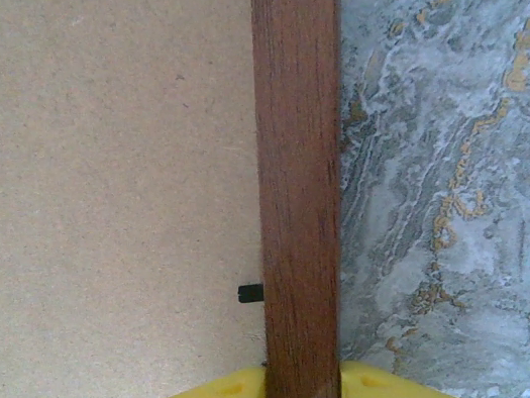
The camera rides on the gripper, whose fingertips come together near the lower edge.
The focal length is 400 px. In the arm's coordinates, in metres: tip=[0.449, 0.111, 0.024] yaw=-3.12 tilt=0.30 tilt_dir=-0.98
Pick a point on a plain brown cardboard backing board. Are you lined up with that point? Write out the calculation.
Plain brown cardboard backing board: pixel (117, 222)
Where the gripper would land: (301, 383)
Error right in the picture ~ -0.048 m
Error up in the picture ~ 0.037 m
Picture right, in the arm's axes = (cos(yaw), sin(yaw)) = (cos(-3.12), sin(-3.12)) = (-1.000, -0.022)
Picture up, in the arm's axes = (-sin(yaw), cos(yaw)) = (0.022, -1.000)
Move = error right * picture right + error up * picture up = -0.048 * (-1.000, -0.022) + 0.037 * (0.022, -1.000) = (0.049, -0.036) m
Goal = tip + move = (0.449, 0.111) + (0.049, -0.036) = (0.498, 0.075) m
Length of the move = sqrt(0.049**2 + (-0.036)**2) = 0.061 m
Lined up (within 0.02 m)? 0.061 >= 0.02, so no
